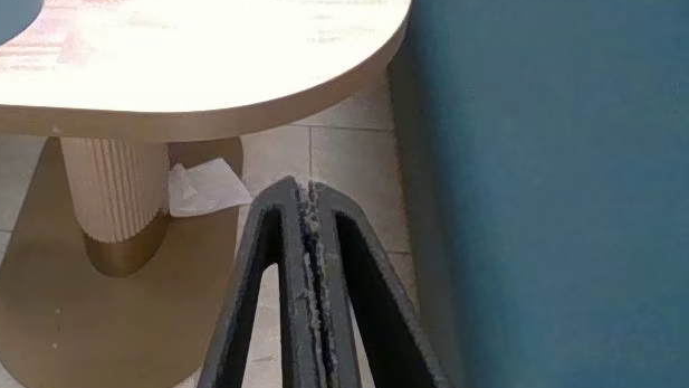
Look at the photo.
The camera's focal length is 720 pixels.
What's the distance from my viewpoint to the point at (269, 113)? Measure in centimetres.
It's about 36.6 centimetres away.
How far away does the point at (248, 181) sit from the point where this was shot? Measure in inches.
That's 54.8 inches.
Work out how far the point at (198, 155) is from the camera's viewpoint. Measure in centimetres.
Estimated at 129.3 centimetres.
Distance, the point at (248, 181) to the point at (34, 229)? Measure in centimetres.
That's roughly 41.5 centimetres.
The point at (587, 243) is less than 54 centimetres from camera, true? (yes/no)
no
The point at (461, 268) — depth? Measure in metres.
The depth is 0.744 metres.
